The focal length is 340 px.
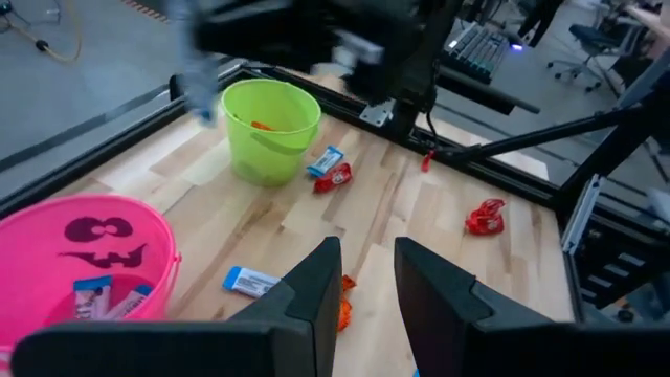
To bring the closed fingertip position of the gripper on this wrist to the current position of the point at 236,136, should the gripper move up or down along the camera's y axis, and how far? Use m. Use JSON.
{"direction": "up", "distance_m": 0.097}

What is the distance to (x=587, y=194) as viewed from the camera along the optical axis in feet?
2.013

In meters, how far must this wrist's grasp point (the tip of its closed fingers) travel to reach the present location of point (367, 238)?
0.409

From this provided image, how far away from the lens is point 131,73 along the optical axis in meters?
2.157

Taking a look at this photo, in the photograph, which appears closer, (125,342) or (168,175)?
(125,342)

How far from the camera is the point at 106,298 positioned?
0.354 meters

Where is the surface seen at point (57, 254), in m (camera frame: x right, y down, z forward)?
(-0.274, 0.062, 0.327)

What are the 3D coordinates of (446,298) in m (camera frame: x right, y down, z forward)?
(0.021, 0.021, 0.067)

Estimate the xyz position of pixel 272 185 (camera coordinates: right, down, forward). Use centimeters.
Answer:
(-10.4, -0.9, 54.4)

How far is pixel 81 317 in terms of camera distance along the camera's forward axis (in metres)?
0.335

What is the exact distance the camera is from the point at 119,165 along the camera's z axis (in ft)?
1.635

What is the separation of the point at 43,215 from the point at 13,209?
0.158 meters

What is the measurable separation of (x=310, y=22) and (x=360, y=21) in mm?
34

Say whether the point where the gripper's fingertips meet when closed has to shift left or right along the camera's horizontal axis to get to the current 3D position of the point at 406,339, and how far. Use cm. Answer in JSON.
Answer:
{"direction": "right", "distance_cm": 7.4}

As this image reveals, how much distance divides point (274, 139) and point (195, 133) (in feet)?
0.673

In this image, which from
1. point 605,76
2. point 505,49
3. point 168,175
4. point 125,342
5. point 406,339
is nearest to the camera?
point 125,342

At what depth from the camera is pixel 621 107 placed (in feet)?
1.795

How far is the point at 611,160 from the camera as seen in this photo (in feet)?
1.941

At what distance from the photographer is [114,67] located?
7.121ft

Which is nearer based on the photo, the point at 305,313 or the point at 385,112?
the point at 305,313

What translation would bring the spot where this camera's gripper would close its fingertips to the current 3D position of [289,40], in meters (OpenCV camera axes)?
(-0.042, -0.119, 0.115)

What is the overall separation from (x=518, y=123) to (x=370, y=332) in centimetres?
307.8

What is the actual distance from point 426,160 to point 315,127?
0.954ft

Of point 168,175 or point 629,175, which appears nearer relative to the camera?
point 168,175

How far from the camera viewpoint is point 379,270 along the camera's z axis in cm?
47.8

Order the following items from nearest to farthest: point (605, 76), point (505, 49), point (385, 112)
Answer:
1. point (385, 112)
2. point (505, 49)
3. point (605, 76)

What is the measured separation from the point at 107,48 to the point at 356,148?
2.463m
